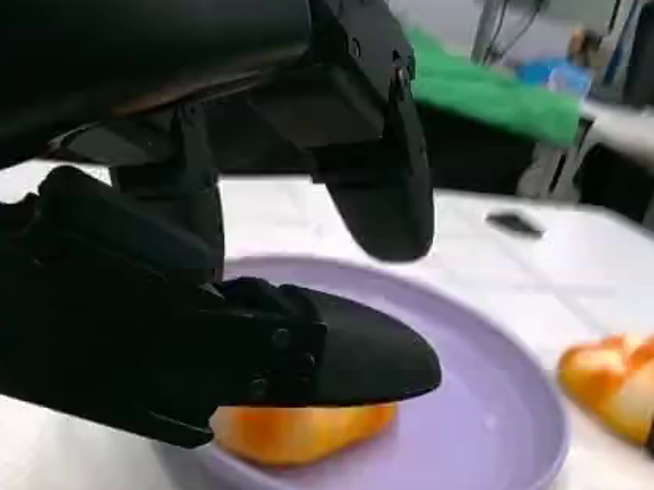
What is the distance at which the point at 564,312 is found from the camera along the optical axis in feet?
1.556

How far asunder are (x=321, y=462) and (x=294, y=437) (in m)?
0.028

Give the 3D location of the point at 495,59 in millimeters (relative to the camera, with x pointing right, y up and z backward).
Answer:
(404, 449, -1482)

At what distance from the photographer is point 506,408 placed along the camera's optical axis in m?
0.320

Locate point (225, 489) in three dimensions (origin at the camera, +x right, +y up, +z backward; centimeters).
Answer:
(-3.9, -9.3, -23.9)

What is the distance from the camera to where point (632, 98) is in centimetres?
183.8

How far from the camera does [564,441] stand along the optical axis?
0.277m

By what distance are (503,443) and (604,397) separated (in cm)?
7.9

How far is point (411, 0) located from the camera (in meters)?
2.137

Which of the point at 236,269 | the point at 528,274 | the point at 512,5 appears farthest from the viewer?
the point at 512,5

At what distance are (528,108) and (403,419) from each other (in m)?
0.730

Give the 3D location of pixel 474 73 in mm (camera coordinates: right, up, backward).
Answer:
(245, 286, -1023)

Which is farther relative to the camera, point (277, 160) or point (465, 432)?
point (277, 160)

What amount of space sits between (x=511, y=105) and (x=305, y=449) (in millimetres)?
782

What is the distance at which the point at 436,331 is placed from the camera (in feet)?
1.203

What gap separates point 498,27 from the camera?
57.45 inches

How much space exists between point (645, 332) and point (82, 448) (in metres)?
0.406

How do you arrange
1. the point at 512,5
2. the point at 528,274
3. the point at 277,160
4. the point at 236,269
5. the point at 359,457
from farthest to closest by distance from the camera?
the point at 512,5 > the point at 277,160 > the point at 528,274 > the point at 236,269 > the point at 359,457

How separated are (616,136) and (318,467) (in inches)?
41.16

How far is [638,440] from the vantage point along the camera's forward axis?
326 millimetres

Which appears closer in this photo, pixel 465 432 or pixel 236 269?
pixel 465 432

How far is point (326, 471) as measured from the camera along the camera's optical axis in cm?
25.6

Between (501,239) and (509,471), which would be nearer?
(509,471)
